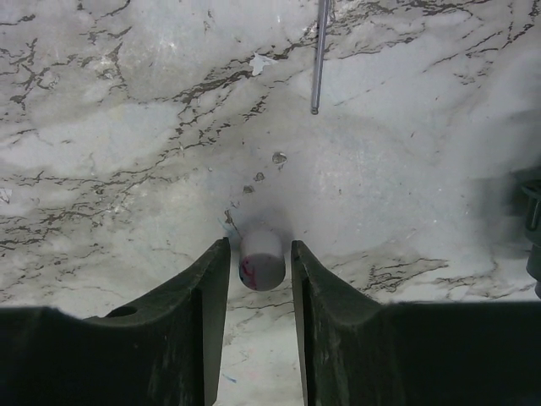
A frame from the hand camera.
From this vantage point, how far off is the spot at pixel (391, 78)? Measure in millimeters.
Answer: Approx. 130 millimeters.
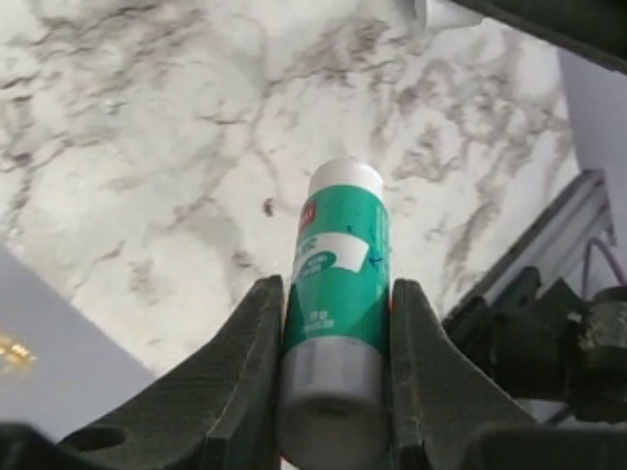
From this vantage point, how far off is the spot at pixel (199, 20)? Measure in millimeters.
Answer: Approx. 363 millimeters.
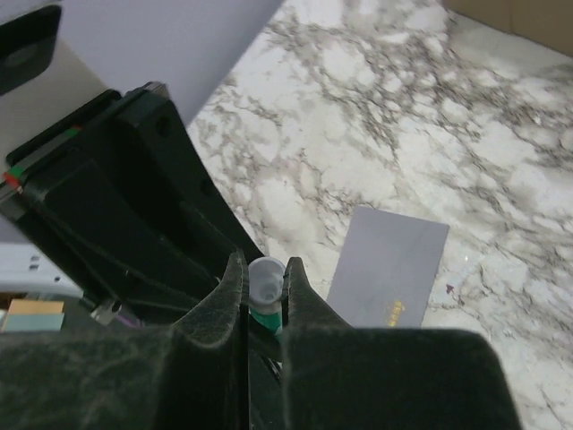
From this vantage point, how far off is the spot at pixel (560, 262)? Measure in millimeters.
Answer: Approx. 319 millimeters.
